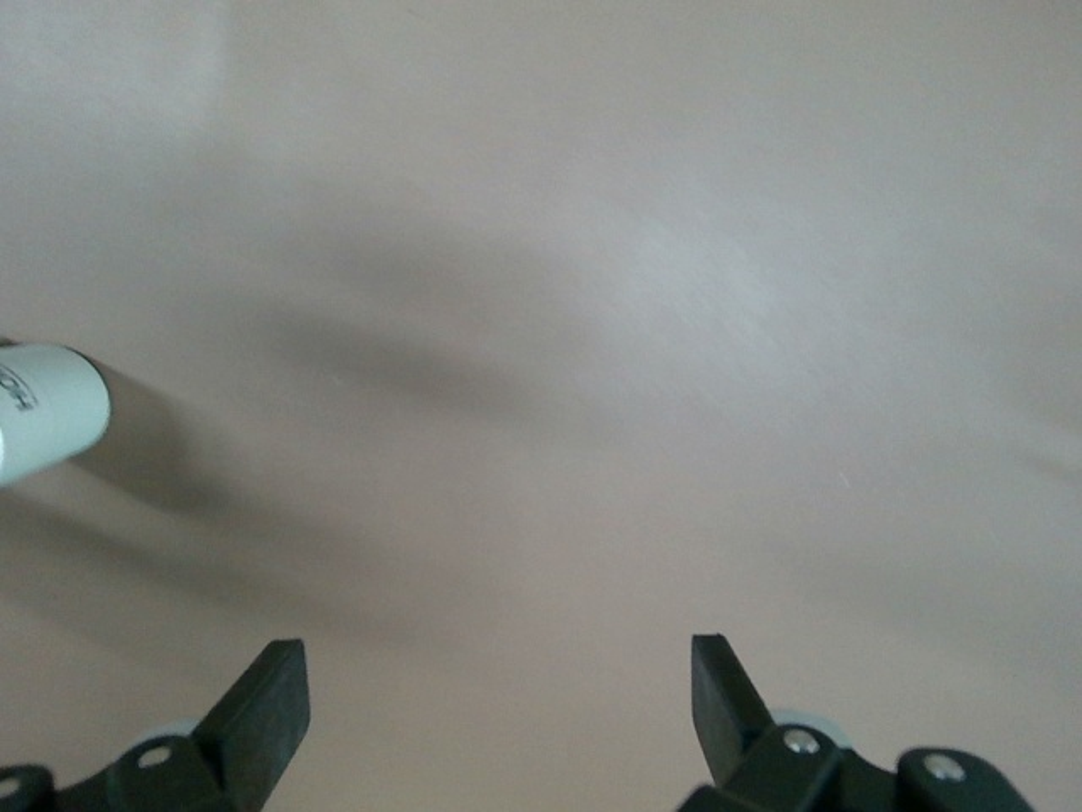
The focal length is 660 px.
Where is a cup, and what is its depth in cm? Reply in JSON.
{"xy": [54, 396], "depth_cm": 39.8}
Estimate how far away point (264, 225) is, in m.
0.421
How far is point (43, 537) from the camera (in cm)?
47.3
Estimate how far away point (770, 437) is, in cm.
44.4
